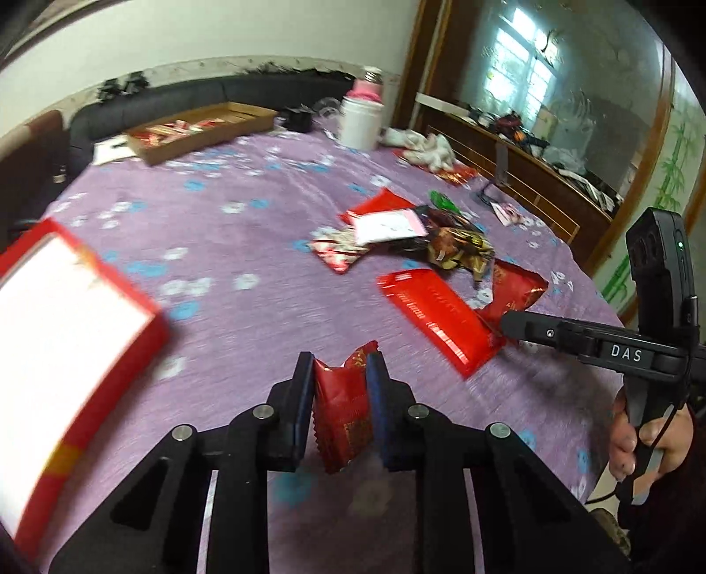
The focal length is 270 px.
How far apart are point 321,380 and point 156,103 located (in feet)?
5.177

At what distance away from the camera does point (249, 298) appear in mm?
203

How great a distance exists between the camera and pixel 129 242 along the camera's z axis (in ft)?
0.717

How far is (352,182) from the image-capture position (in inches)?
14.82

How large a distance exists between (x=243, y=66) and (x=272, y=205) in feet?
5.082

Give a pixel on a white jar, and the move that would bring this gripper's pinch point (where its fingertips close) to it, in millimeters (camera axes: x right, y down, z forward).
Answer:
[359,122], offset (38, -362, 332)

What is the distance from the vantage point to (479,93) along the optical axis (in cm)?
113.2

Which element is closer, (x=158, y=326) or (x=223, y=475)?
(x=223, y=475)

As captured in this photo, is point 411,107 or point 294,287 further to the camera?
point 411,107

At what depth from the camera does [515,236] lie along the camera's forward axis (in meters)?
0.379

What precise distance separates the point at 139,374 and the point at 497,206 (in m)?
0.551

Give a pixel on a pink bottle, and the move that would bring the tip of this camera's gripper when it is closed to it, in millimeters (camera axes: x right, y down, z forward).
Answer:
(368, 86), offset (66, -504, 368)

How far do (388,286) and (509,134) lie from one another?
119.5cm

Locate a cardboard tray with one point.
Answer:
(197, 128)

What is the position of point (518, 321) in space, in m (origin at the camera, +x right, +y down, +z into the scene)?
(0.120, 0.021, 0.153)

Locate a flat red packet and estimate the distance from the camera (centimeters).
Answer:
(434,318), 20.7 centimeters

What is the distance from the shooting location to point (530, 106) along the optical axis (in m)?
0.869

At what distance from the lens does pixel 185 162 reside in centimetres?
36.8

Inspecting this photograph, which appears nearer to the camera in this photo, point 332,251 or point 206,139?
point 332,251

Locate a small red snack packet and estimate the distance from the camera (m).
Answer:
(342, 402), 0.110 m

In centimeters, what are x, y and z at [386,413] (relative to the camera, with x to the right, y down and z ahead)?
(1.5, 3.9, 7.9)

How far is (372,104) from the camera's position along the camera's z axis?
1.454 feet
